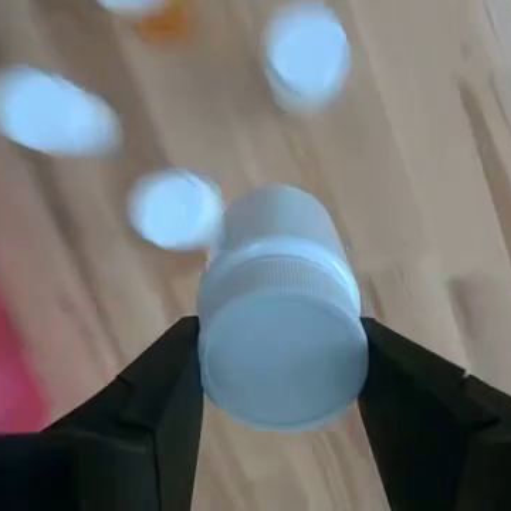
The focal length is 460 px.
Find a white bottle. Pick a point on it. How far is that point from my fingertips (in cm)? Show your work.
Where the fingertips would meet: at (282, 334), depth ≈ 10.9 cm
White bottle: at (307, 43), depth ≈ 21.2 cm
Forward = object depth - fingertip depth = 21.2 - 10.9 = 10.3 cm
Right of the fingertips ≈ 2.1 cm
Down from the fingertips ≈ -11.6 cm
Straight-line distance = √(forward² + right² + down²) = √(10.3² + 2.1² + (-11.6)²) = 15.7 cm
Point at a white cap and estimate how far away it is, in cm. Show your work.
Position in the image: (54, 118)
Edge pixels: (43, 150), (64, 79)
Size in pixels = √((64 - 43)² + (150 - 79)²) = 74 px
Actual size ≈ 3.6 cm
Depth = focal length × actual size / size in pixels = 460 × 3.6 / 74 = 22.4 cm
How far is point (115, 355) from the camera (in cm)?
31.9
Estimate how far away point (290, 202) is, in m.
0.138
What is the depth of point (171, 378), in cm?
7.5
